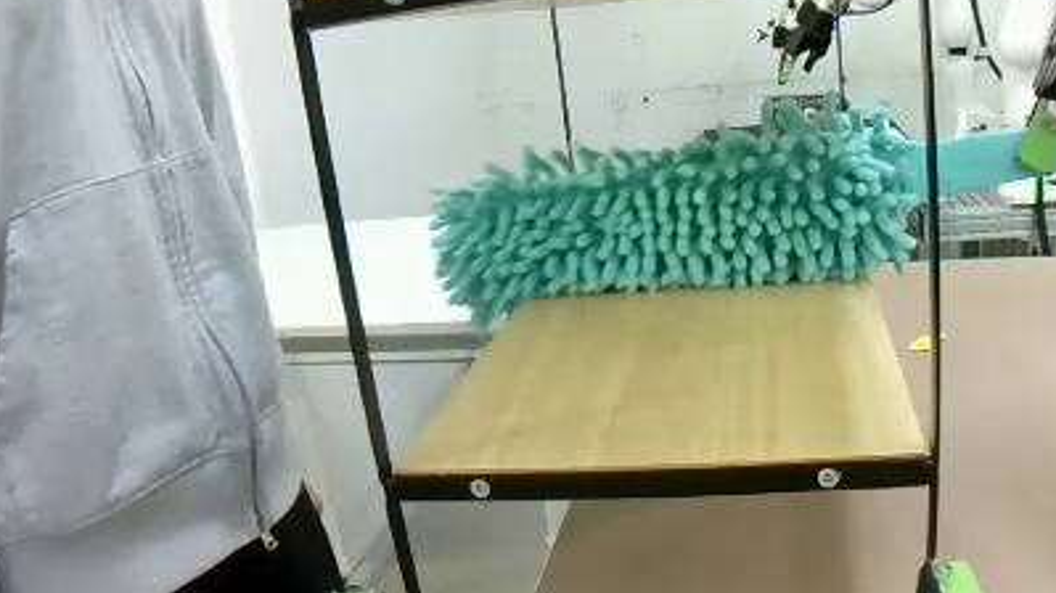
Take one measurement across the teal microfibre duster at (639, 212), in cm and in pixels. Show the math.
Actual span ≈ 27.6 cm
Edges: (434, 239), (925, 176)
Span in pixels = √((925 - 434)² + (239 - 176)²) = 495 px
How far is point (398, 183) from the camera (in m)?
2.672
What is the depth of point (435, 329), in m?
0.997
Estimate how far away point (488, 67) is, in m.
3.372
